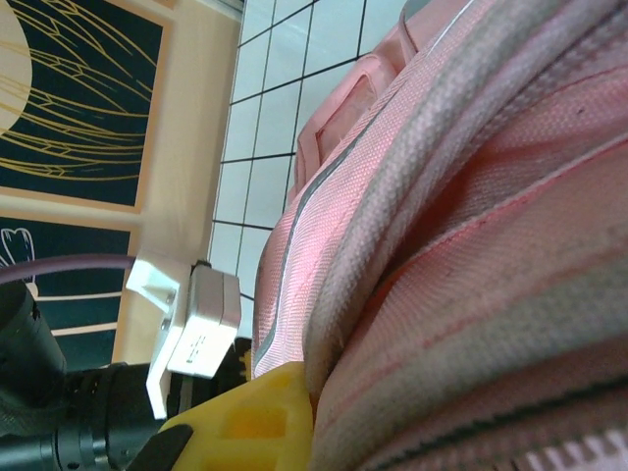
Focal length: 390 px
How far is the point at (109, 439) from where the picture was taken? A rough figure will do. Use a full sentence.

The distance between the lens and the point at (109, 439) is 21 cm.

How far is the point at (23, 193) from where the picture was taken? A rough figure will do. Use a full sentence.

The distance between the lens and the point at (23, 193) is 56 cm.

How far is the point at (400, 411) from where the picture was taken? A rough figure will do. Use a full sentence.

The distance between the lens and the point at (400, 411) is 6 cm.

How far is the point at (494, 139) from where the picture was taken? A rough figure will do. Use a full sentence.

The distance between the lens and the point at (494, 139) is 8 cm.

How far is the point at (27, 175) from where the picture was taken? A rough figure will do. Use a full sentence.

The distance between the lens and the point at (27, 175) is 56 cm.

How far is the point at (271, 377) from where the picture was taken? A rough figure will do. Use a full sentence.

The distance between the lens and the point at (271, 377) is 8 cm.

What distance separates the point at (23, 193) from the point at (400, 411)? A rough figure will do. Use a full sentence.

From the point at (23, 193) to the point at (400, 411) it is 67 cm.

Let me know the depth of the point at (67, 284). A rough figure will do. Use a full sentence.

The point at (67, 284) sits 60 cm from the camera.

